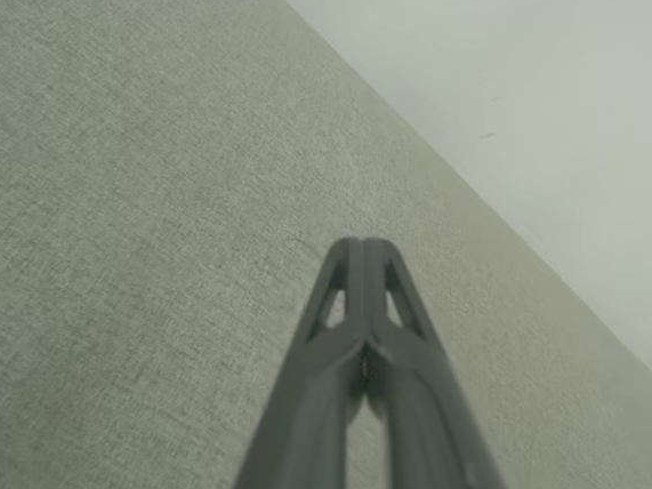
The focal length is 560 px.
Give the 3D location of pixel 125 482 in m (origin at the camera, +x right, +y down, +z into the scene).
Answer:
(-0.058, 0.069, 0.161)

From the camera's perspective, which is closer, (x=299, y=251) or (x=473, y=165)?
(x=299, y=251)

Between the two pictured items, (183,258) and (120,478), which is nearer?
(120,478)

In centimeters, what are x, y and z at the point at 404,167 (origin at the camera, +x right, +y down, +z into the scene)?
(5.8, -5.7, 40.2)

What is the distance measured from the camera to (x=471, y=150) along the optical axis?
66.7cm

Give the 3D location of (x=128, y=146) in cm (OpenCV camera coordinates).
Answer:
(-7.8, -3.9, 22.0)

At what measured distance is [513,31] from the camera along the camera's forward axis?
22.96 inches

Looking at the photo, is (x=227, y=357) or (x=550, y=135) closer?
(x=227, y=357)

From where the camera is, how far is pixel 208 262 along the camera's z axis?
0.218 metres

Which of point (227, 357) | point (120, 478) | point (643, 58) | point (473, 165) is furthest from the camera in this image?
point (473, 165)

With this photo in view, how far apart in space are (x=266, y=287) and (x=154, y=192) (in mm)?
59

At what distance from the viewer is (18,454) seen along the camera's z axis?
147 mm

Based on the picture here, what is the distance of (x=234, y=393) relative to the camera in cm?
19.8

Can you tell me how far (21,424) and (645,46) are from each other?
2.146 feet

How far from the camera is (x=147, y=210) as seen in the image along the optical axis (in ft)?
0.694

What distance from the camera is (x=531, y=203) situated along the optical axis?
69.9cm

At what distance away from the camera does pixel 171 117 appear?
0.247 metres

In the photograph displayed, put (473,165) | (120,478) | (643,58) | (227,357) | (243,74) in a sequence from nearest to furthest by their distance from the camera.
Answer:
(120,478) < (227,357) < (243,74) < (643,58) < (473,165)

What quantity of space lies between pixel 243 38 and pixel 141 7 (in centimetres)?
7.4

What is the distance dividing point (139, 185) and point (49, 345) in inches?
2.88

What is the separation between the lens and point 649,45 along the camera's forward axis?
57.2 cm

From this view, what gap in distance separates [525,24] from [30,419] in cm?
59.0

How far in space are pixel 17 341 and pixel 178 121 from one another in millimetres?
124
